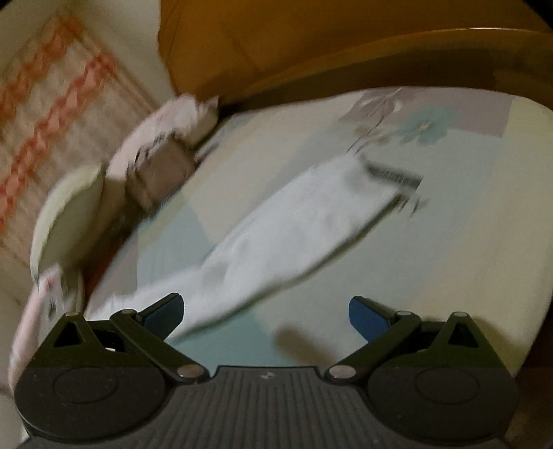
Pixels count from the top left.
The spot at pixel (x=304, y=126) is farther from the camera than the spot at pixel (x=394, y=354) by 31.6 centimetres.
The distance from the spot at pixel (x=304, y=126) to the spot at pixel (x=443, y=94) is 22.6 centimetres.
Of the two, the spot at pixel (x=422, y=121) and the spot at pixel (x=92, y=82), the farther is the spot at pixel (x=92, y=82).
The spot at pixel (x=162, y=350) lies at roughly 6.4 centimetres from the camera.
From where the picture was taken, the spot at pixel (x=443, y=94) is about 20.0 centimetres away.
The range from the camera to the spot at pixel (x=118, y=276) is 53.8 centimetres.
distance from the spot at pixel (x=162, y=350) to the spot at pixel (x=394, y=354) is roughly 6.8 centimetres
